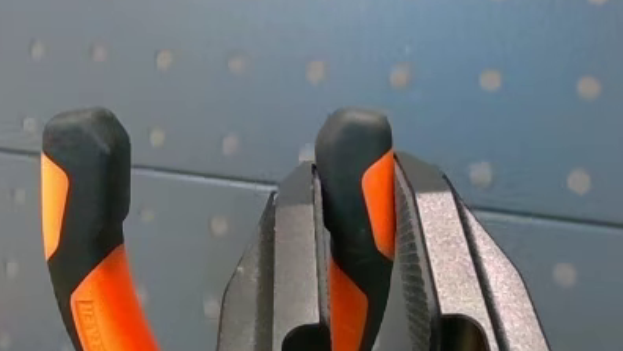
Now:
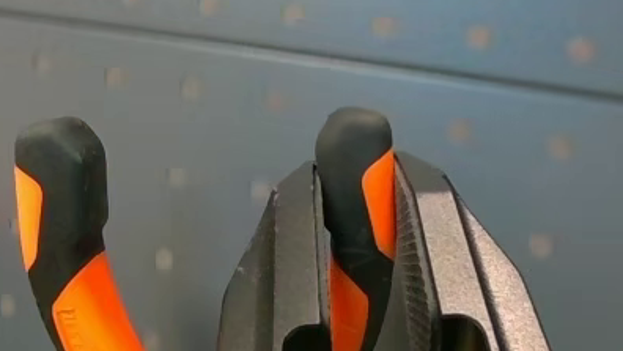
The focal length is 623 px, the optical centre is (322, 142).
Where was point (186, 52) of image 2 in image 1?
[143, 180]
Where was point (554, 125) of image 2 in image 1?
hidden
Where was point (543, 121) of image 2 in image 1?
hidden
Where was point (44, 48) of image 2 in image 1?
[22, 179]
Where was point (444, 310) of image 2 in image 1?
on the gripper
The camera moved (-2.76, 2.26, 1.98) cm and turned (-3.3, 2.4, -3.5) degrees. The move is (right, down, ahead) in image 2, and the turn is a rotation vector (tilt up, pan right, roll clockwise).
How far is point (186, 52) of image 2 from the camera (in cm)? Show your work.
Same point in image 1: (143, 180)
Lens distortion: small
Without the rotation = (143, 180) rotated by (3.3, -2.4, 3.5) degrees = (114, 132)
Disparity in y = 132 - 52 = 80 px
Pixels from centre = 132 - 142 = -10 px
Depth = (focal length * move down - pixels from centre * move ahead) / disparity = (623 * 2.26 - (-10) * 1.98) / 80 = (1407.98 - (-19.8)) / 80 = 1427.78 / 80 = 17.8 cm
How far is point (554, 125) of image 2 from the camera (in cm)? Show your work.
Same point in image 1: hidden, so can't triangulate
Depth: about 15.4 cm
